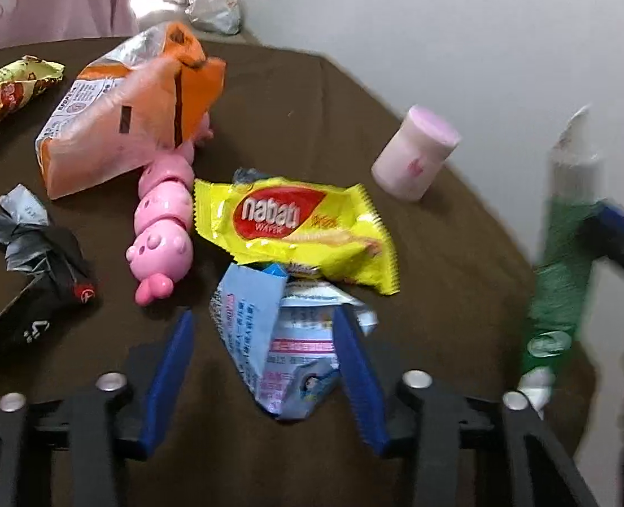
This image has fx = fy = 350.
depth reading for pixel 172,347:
9 centimetres
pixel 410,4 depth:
74 centimetres
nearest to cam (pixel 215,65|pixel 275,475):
pixel 275,475
